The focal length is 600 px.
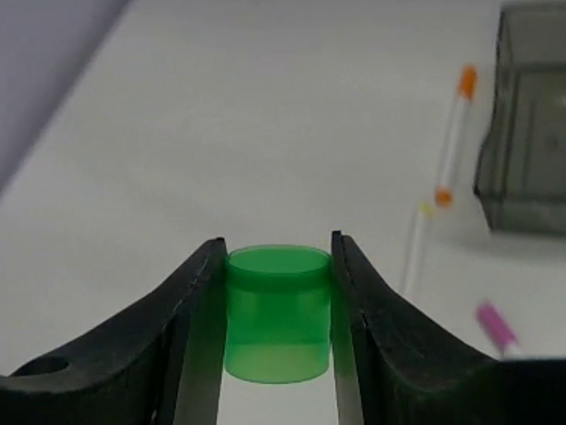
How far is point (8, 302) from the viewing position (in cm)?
56.2

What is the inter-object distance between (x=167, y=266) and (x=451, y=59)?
29.7cm

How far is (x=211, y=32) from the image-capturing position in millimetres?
630

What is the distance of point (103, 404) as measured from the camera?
55 millimetres

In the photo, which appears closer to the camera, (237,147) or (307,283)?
(307,283)

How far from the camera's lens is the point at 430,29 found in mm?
523

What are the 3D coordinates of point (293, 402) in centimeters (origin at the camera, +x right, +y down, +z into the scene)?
(0.8, 13.0, 42.1)

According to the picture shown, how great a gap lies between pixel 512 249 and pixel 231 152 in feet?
0.844

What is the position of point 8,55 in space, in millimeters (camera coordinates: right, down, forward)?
(-288, -165, 625)

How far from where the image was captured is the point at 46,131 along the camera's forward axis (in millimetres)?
656

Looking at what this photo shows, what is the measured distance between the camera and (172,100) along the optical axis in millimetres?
604

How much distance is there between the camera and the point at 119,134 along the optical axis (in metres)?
0.610

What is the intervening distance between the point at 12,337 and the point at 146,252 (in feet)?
0.468

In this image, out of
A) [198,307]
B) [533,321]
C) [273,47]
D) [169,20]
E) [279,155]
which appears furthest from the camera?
[169,20]

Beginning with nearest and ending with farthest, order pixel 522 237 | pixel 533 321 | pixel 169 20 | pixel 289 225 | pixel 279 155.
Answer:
1. pixel 533 321
2. pixel 522 237
3. pixel 289 225
4. pixel 279 155
5. pixel 169 20

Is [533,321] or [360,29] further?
[360,29]

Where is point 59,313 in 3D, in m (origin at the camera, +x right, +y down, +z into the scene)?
(-0.194, 0.087, 0.534)

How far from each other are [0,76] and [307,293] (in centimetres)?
58.8

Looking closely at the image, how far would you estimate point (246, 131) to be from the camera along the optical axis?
1.800 feet

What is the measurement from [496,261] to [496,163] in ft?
0.238

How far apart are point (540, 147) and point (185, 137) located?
31.7 cm

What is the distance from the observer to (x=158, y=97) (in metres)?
0.614

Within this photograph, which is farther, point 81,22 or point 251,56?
point 81,22
